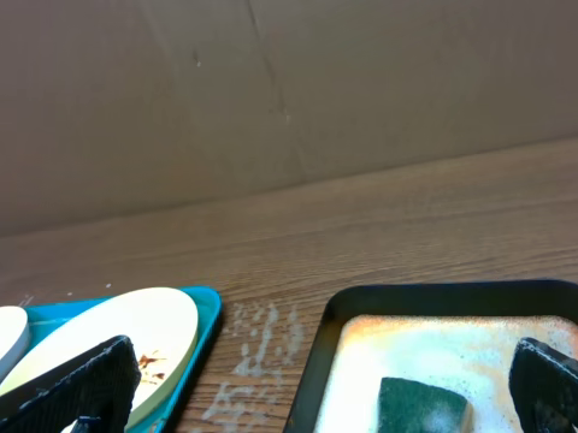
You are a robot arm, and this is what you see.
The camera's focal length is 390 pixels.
camera-to-surface at x=181, y=46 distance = 22.8 inches.
estimated depth of the surface at x=426, y=333 = 11.5 inches.
farther of the surface at x=226, y=131 and the surface at x=515, y=209 = The surface at x=226, y=131.
distance from the surface at x=515, y=209 to the surface at x=226, y=131 = 17.1 inches.
point-to-point distance the surface at x=118, y=327–the surface at x=181, y=46 = 15.6 inches.
